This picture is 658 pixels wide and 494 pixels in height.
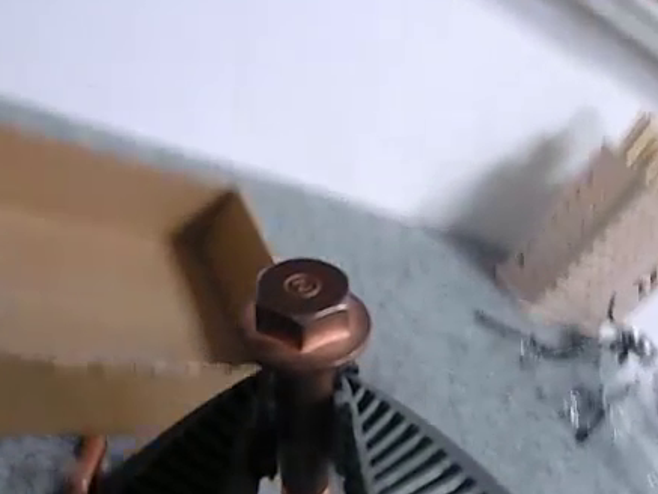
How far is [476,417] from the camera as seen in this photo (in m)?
0.440

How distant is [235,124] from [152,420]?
0.950 feet

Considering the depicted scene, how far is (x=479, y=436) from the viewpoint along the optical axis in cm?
42.5

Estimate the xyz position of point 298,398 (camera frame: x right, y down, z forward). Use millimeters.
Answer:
(-5, 26, 117)

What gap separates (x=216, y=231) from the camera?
415mm

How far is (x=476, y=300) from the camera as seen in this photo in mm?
586

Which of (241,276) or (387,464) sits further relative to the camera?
(241,276)

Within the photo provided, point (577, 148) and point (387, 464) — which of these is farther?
point (577, 148)

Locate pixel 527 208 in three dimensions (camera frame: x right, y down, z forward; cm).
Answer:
(20.0, -3.8, 68.8)

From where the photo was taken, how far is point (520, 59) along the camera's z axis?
56.4cm

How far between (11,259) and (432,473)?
0.962ft

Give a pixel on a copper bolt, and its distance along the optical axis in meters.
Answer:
(307,324), 0.107 meters

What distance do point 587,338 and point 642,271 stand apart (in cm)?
7.8

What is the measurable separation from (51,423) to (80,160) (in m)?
0.151

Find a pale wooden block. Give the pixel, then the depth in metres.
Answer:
(616,229), 0.574 metres

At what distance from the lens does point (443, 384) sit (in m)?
0.451

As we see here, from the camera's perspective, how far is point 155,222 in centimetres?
40.2

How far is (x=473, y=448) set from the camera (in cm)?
41.2

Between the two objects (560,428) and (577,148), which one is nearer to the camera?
(560,428)
